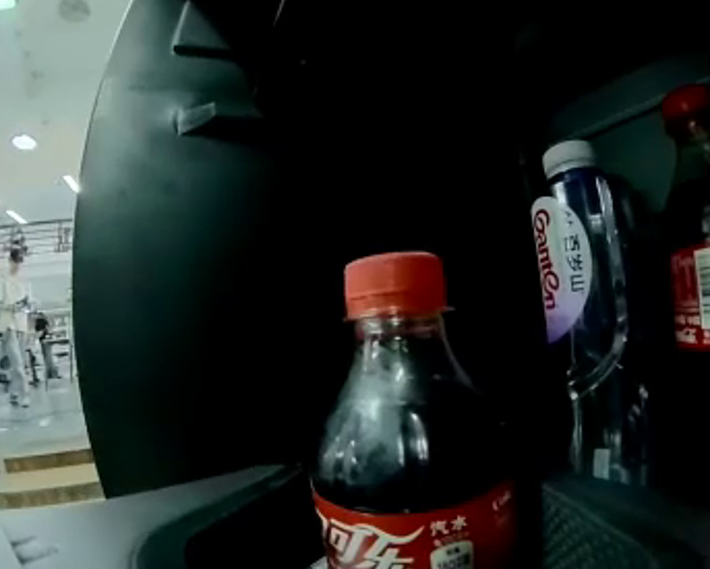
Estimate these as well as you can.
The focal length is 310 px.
In terms of distance to the camera, which is greater: the surface at (568, 261) or the surface at (429, 545)? the surface at (568, 261)
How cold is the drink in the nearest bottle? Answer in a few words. Can't tell from a photo.
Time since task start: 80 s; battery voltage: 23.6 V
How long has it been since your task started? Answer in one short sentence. It has been 80 seconds since the task started.
Length of the straight line joining the surface at (398, 452) and the surface at (375, 315) in centimetres? 3.7 cm
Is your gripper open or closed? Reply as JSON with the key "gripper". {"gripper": "open"}
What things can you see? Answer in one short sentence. I can see two red-capped bottles of dark soda, a clear water bottle with a white cap, dark gripper-like parts, and people in a bright room in the background.
